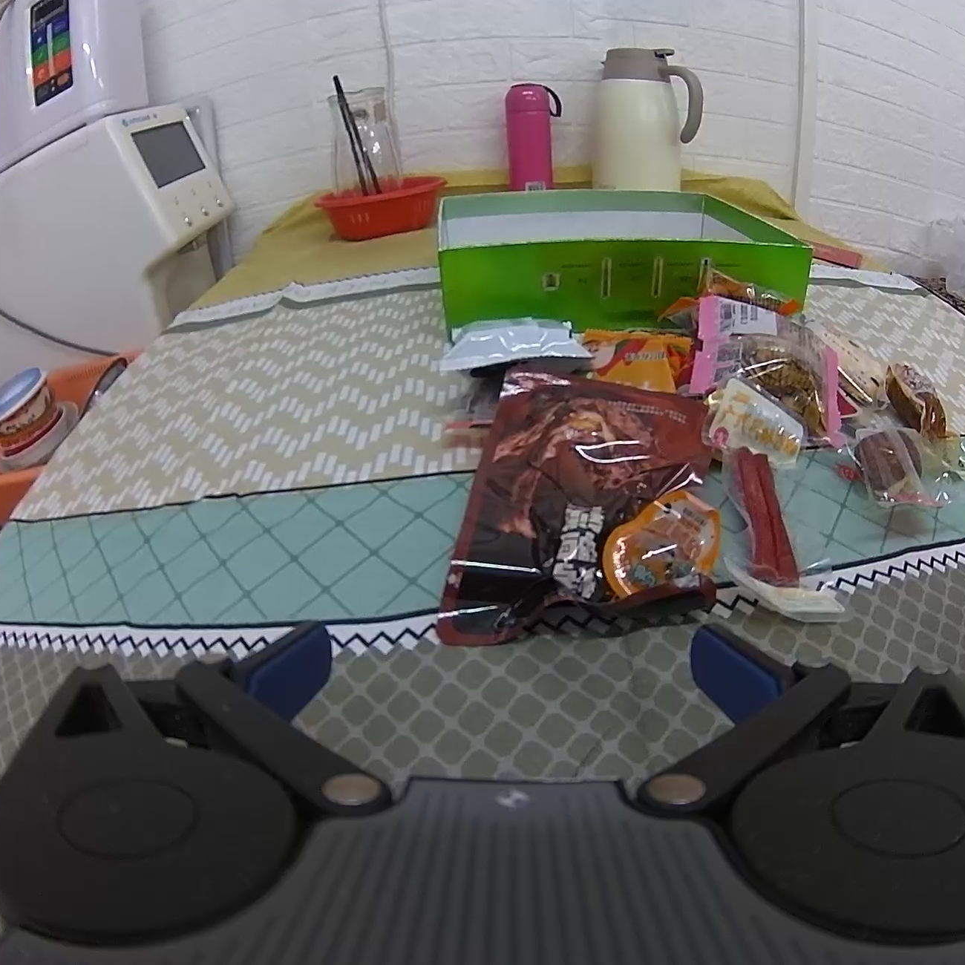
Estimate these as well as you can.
Counting pixel rows from the top of the image, which of the pink bottle at (530, 138) or the silver pouch at (511, 346) has the lower row index?
Answer: the pink bottle
A bar sliding in from the right side of the image would reach which one last, the silver pouch at (511, 346) or the red sticks at (764, 517)?
Answer: the silver pouch
Taking horizontal pixel position as a number rising toward the right, does the red sticks at (764, 517) score lower than the dark pouch at (574, 491)?
Answer: no
